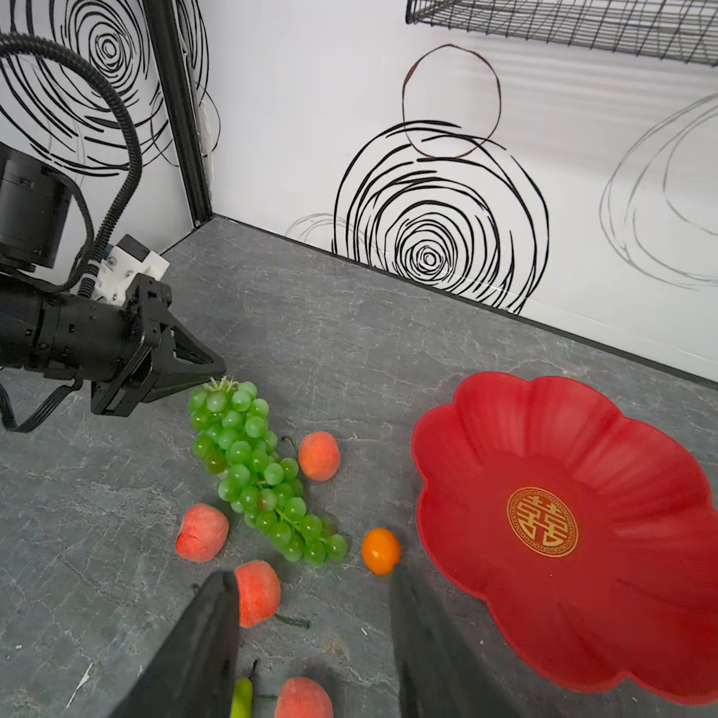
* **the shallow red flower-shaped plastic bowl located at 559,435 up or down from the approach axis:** Down.
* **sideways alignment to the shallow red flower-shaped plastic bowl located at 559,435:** 25.4 cm right.
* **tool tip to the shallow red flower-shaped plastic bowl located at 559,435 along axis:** 26.5 cm.
